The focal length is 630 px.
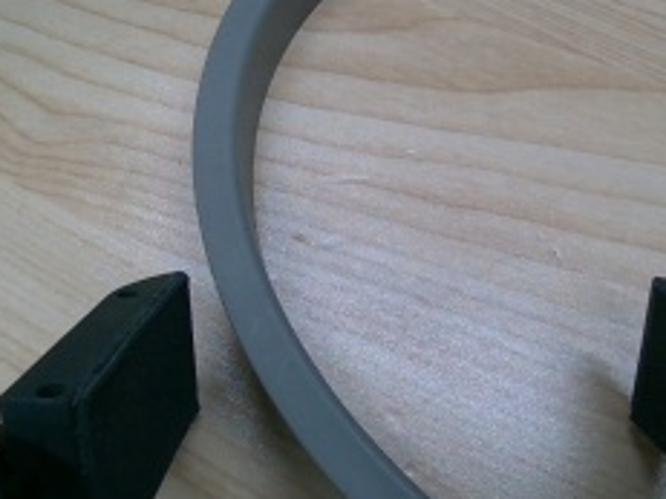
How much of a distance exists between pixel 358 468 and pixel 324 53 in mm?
98

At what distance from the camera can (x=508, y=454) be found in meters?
0.10

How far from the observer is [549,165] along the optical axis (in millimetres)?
127

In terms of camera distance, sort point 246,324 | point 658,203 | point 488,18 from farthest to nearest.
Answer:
1. point 488,18
2. point 658,203
3. point 246,324

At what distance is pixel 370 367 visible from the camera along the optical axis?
0.10 m

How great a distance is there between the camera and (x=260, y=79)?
13.3 cm

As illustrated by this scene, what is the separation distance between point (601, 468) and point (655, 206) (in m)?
0.06

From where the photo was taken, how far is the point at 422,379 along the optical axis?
104mm

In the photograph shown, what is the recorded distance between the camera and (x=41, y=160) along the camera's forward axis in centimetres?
13.1

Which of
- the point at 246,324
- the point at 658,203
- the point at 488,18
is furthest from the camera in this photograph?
the point at 488,18

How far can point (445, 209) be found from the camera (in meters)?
0.12

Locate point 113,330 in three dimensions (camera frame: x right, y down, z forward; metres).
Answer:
(-0.025, 0.009, 0.072)

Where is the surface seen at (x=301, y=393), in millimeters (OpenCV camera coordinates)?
(-4, 20, 85)

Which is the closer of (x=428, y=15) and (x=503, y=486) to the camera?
(x=503, y=486)

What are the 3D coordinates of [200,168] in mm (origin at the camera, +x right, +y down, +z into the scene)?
(-23, -14, 110)

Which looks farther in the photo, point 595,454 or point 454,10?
point 454,10

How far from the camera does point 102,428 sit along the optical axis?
63mm

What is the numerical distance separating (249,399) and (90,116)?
2.88 inches

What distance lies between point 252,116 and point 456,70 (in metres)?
0.05

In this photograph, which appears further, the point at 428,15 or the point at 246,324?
the point at 428,15

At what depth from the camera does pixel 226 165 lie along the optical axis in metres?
0.11

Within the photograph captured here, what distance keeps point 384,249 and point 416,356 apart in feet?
0.07

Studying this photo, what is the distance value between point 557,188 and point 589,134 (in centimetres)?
1.7
